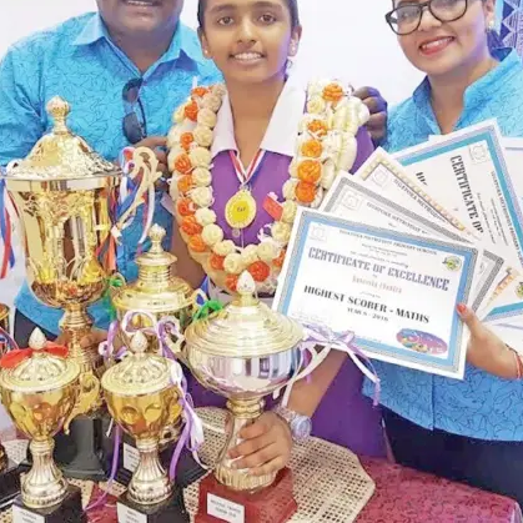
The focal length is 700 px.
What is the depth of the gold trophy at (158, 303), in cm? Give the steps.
Opposite edges: (154, 225), (163, 445)
Physical size ≈ 30.2 cm
Size in the image = √((163 - 154)² + (445 - 225)²) = 220 px
Depth = focal length × physical size / size in the image = 700 × 30.2 / 220 = 96.1 cm
